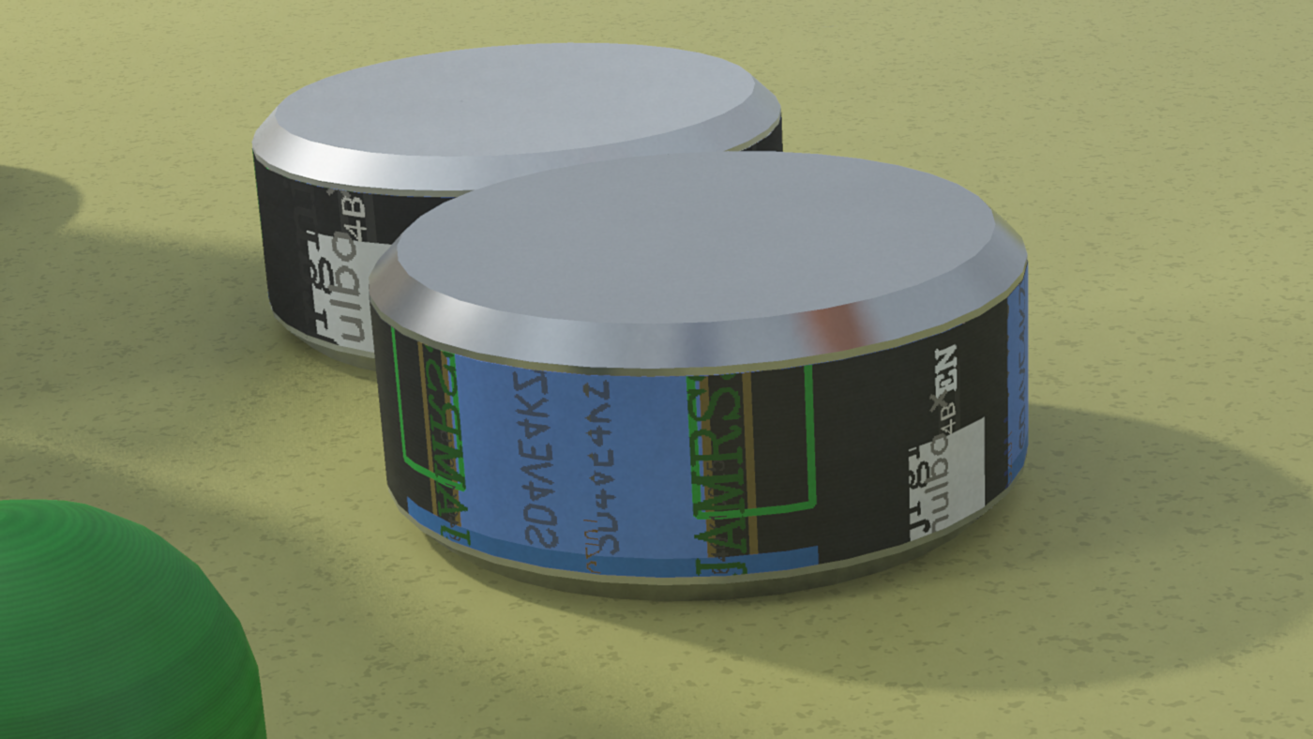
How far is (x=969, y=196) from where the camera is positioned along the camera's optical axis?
0.321m

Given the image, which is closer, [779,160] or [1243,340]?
[779,160]

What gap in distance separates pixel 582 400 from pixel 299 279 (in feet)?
0.349

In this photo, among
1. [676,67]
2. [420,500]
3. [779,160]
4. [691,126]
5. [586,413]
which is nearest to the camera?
[586,413]

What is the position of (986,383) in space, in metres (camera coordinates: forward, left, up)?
(0.294, -0.040, -0.002)

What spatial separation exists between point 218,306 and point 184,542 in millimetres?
101

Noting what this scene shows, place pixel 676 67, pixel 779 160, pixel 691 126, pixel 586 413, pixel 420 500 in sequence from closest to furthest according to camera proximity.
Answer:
pixel 586 413 < pixel 420 500 < pixel 779 160 < pixel 691 126 < pixel 676 67

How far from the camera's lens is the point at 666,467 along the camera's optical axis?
27.9 centimetres

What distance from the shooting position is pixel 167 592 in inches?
8.33

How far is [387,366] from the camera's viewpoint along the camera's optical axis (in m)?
0.302

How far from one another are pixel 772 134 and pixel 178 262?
0.389 ft

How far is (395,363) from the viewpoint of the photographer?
299 mm

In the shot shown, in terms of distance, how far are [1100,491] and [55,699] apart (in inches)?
6.17

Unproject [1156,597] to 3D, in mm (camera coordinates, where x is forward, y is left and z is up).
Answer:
(284, -58, -27)

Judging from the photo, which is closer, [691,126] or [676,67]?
[691,126]

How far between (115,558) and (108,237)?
0.250 m

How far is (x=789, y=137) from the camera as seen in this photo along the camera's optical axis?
496 millimetres

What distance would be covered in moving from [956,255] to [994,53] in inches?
10.69

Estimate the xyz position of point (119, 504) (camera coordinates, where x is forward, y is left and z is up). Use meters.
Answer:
(0.328, 0.072, -0.018)

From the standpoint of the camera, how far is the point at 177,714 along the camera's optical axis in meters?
0.206

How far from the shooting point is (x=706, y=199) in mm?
326

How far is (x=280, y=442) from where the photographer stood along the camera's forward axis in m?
0.347

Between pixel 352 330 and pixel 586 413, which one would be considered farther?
pixel 352 330
